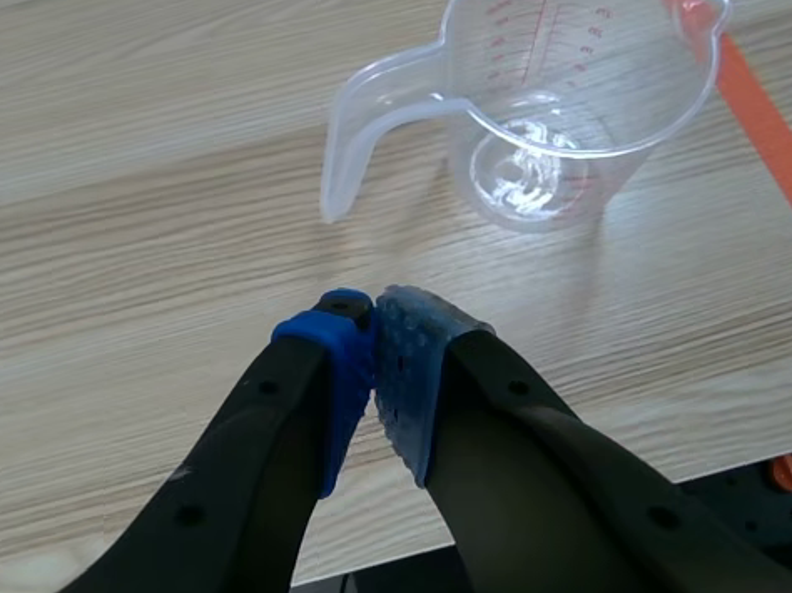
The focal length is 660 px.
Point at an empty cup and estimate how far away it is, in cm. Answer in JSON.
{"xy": [570, 94], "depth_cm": 30.9}
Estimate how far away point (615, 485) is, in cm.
6.4
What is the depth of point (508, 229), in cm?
29.6
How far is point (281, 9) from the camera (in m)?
0.362
